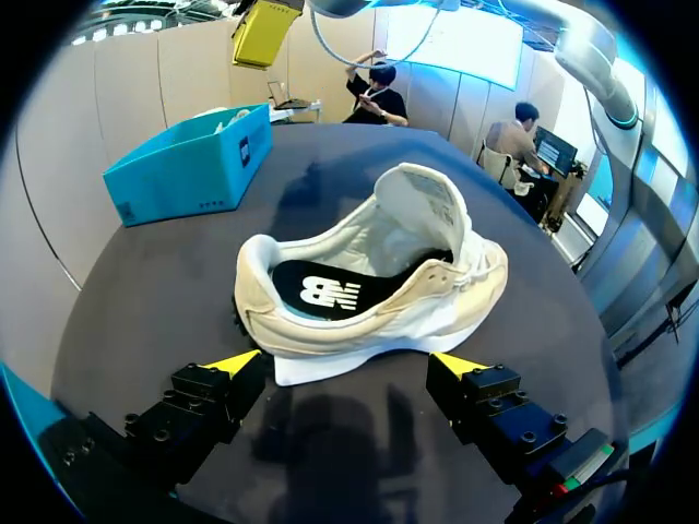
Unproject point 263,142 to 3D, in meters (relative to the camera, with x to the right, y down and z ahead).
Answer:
(-0.211, -0.317, 0.497)

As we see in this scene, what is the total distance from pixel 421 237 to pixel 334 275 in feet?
0.26

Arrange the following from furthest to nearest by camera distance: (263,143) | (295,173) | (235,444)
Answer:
(263,143) → (295,173) → (235,444)

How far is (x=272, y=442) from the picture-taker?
143mm

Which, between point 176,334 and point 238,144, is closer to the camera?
point 176,334

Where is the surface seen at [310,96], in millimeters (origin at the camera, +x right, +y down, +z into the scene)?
(-355, -1676, 1792)

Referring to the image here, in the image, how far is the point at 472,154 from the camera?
1787mm

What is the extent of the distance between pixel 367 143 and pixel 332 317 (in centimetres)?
62.4

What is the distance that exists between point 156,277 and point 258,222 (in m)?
0.18

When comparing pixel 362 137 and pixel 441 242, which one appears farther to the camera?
pixel 362 137

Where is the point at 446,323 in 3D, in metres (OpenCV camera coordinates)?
(0.081, 0.046, 0.174)

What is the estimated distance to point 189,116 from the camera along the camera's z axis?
1.55 metres

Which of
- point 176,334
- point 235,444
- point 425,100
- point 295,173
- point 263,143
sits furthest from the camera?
point 425,100

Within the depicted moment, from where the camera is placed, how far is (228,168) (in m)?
0.31

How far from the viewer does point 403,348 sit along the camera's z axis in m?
0.21

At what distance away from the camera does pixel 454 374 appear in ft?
0.25

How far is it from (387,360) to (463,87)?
2.31 metres

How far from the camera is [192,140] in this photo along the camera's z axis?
0.25 meters

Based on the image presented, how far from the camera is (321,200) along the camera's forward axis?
0.38 meters

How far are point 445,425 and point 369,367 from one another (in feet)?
0.30

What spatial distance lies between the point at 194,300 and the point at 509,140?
7.094 ft

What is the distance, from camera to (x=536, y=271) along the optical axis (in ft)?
0.97
